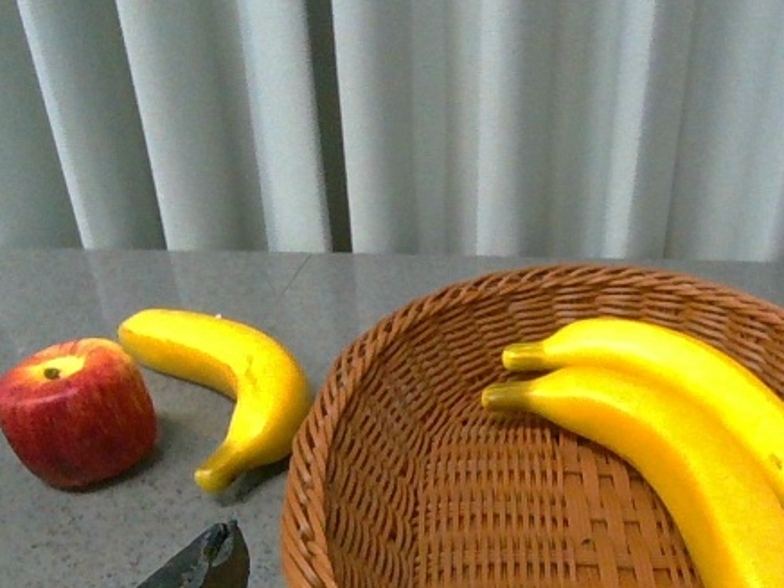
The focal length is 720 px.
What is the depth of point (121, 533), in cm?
33.1
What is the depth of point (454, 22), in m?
0.580
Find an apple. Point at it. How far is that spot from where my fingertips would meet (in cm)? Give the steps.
Where the fingertips would meet: pixel (512, 536), depth ≈ 10.0 cm
Apple: pixel (72, 407), depth ≈ 33.1 cm
Forward = object depth - fingertip depth = 33.1 - 10.0 = 23.1 cm
Right of the fingertips ≈ -18.6 cm
Down from the fingertips ≈ -0.8 cm
Straight-line distance = sqrt(forward^2 + right^2 + down^2) = sqrt(23.1^2 + (-18.6)^2 + (-0.8)^2) = 29.7 cm
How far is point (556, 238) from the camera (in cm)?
68.1
